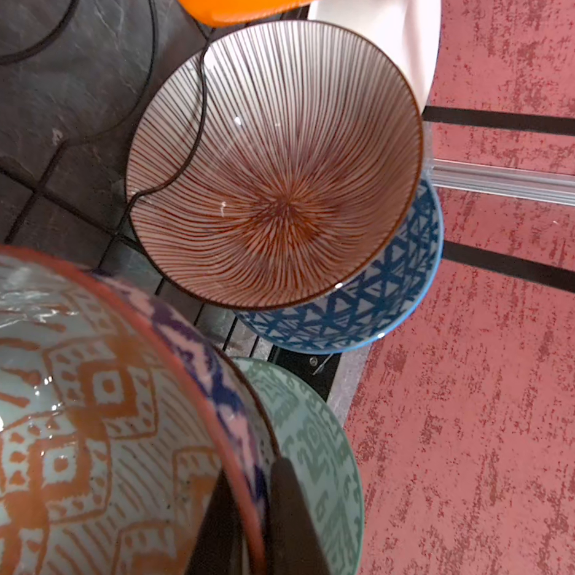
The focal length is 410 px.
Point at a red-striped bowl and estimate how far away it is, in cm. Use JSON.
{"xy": [273, 164], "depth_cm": 20.0}
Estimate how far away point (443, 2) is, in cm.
51.5
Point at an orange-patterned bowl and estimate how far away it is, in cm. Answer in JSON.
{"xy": [24, 431], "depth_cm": 13.0}
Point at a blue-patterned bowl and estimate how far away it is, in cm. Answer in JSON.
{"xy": [380, 298], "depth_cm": 20.1}
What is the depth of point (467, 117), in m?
0.295
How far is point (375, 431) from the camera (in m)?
0.646
